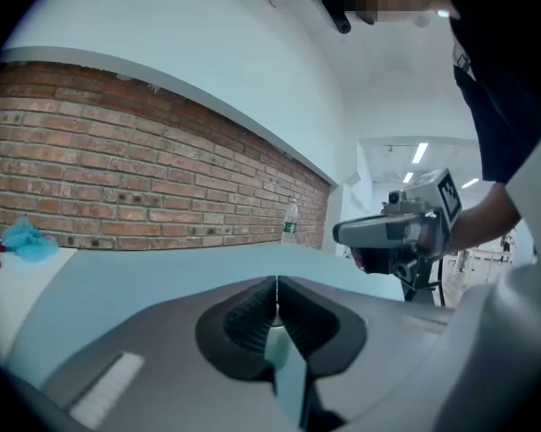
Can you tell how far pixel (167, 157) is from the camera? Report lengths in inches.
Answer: 18.4 in.
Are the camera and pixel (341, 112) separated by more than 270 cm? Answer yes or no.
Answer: No.
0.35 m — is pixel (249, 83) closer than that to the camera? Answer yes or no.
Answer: No.
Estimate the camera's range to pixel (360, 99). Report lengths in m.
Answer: 1.431 m.
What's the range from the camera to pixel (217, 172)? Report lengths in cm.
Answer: 63.9 cm.
